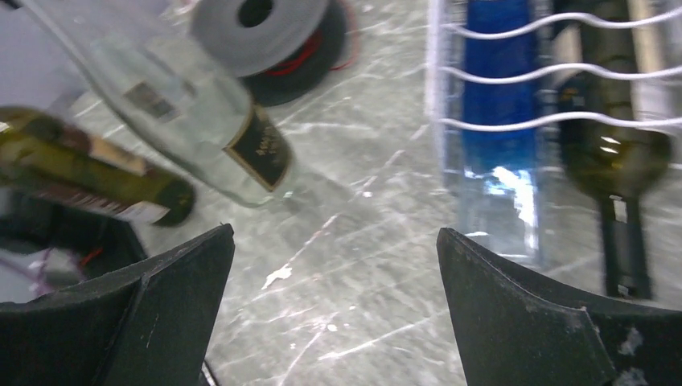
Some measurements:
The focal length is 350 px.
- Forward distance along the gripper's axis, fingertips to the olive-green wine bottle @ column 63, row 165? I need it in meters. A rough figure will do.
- The olive-green wine bottle @ column 63, row 165: 0.13m.
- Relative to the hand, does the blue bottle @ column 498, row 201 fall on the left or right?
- Right for the blue bottle @ column 498, row 201.
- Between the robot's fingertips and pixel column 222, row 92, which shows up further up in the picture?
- Pixel column 222, row 92 is further up in the picture.
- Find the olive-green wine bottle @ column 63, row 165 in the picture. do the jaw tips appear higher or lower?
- In the picture, the jaw tips appear lower than the olive-green wine bottle @ column 63, row 165.
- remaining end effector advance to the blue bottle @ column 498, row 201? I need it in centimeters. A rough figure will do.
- Close to 9cm.
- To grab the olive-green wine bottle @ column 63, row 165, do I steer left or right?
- Left.
